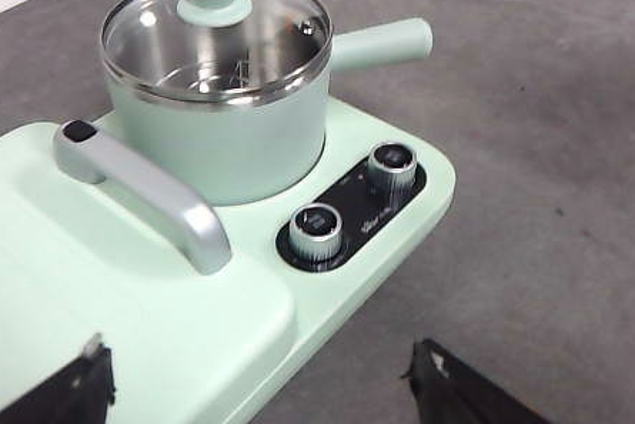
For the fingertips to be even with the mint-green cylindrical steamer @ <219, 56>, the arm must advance 13.5 in.
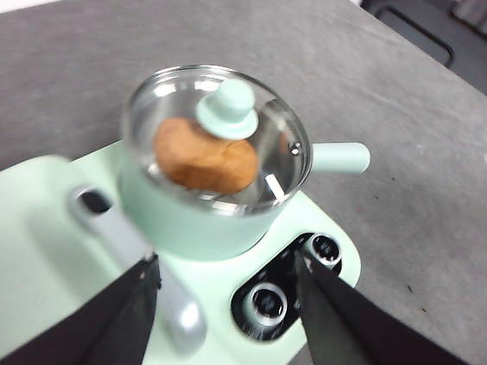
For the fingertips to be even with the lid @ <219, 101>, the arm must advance 7.1 in.
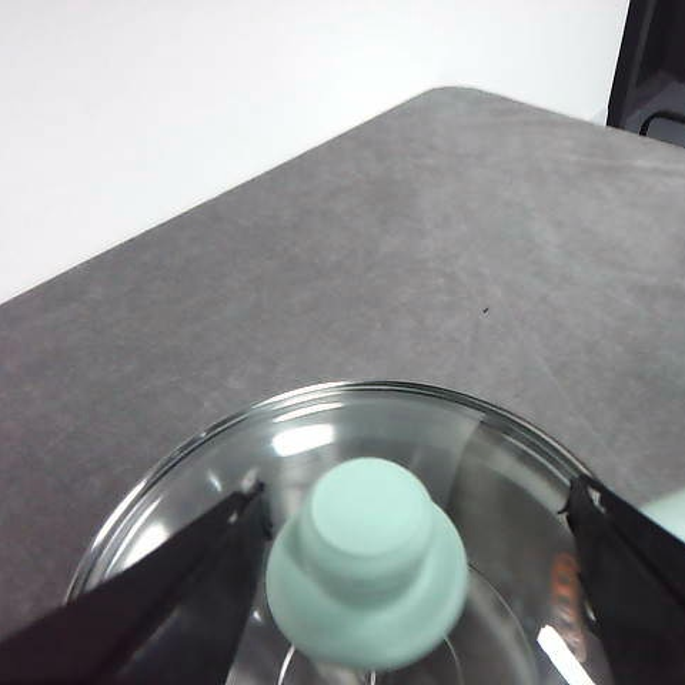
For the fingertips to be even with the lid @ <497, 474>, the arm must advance 3.1 in.
